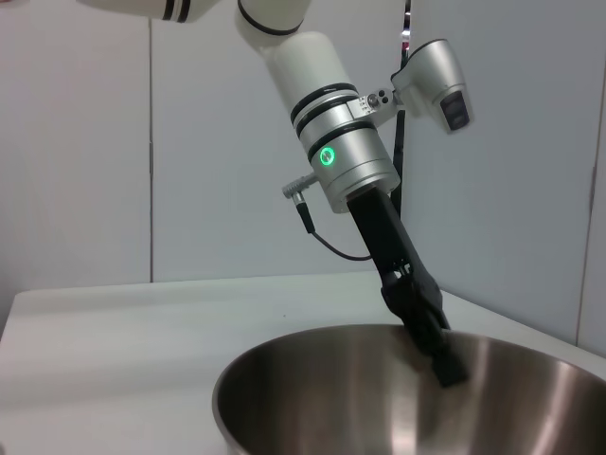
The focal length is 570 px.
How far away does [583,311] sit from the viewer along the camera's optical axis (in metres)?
0.672

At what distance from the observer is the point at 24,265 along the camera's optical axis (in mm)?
808

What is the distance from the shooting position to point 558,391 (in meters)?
0.353

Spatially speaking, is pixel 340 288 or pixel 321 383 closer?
pixel 321 383

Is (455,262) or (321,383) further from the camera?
(455,262)

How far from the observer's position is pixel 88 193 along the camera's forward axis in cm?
82.8

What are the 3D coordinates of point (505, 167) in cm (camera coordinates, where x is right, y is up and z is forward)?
(26.5, 8.3, 78.0)

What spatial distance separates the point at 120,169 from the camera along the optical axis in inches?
33.04

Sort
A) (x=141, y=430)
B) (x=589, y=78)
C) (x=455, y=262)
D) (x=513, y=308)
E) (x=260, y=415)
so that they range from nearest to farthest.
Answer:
(x=260, y=415) < (x=141, y=430) < (x=589, y=78) < (x=513, y=308) < (x=455, y=262)

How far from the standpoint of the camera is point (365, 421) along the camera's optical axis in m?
0.396

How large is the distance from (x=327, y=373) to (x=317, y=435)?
0.134 feet

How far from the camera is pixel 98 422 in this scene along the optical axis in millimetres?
450

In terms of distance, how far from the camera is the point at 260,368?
0.373m

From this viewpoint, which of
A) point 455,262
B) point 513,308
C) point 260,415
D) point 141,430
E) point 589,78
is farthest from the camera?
point 455,262

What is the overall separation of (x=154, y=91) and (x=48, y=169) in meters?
0.184

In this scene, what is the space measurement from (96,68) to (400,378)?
631 millimetres

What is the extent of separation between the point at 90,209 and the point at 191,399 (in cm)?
43.5

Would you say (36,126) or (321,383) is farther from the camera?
(36,126)

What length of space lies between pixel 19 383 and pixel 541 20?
697 millimetres

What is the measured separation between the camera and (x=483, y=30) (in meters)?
0.812

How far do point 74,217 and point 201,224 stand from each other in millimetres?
181

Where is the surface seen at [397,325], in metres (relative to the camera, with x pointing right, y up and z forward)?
(0.064, -0.070, 0.416)

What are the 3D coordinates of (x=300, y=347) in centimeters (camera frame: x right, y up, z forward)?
(-0.6, -8.2, 39.9)
